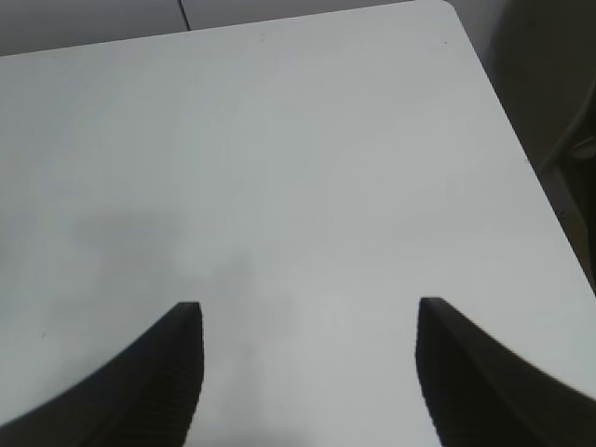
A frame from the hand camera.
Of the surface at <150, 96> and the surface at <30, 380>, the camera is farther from the surface at <150, 96>.
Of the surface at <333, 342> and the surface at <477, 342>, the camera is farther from the surface at <333, 342>.
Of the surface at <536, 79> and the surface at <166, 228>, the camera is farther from the surface at <536, 79>.
